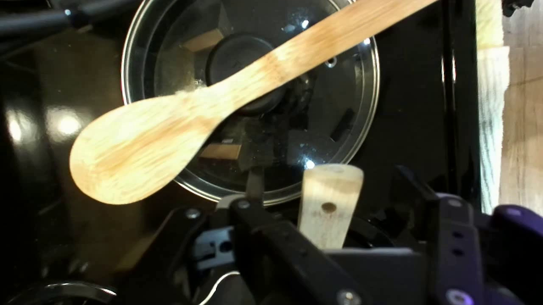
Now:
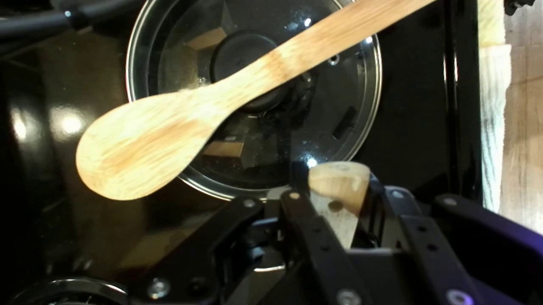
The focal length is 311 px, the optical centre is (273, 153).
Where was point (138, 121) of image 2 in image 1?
[132, 124]
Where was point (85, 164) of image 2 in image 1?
[79, 167]
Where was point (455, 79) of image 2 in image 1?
[453, 81]
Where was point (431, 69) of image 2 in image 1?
[429, 71]
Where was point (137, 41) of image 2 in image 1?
[132, 43]
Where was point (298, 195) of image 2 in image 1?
moved
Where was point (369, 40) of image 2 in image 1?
[366, 42]
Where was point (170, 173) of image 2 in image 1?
[165, 177]
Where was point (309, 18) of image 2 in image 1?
[306, 20]
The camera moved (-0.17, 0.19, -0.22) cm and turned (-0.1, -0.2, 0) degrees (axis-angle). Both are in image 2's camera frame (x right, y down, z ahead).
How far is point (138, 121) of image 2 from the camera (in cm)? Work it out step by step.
Same point in image 1: (132, 124)
Lens distortion: small
Corrected for the turn = (132, 124) rotated by (0.1, 0.2, 0) degrees = (133, 123)
Disparity in x = 133 - 138 = -5 px, too small to triangulate
Depth ≈ 20.4 cm
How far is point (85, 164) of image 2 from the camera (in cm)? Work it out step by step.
Same point in image 1: (79, 167)
Lens distortion: small
Corrected for the turn = (79, 167) rotated by (0.1, 0.2, 0) degrees = (81, 166)
Disparity in x = 81 - 85 = -4 px, too small to triangulate
Depth ≈ 20.9 cm
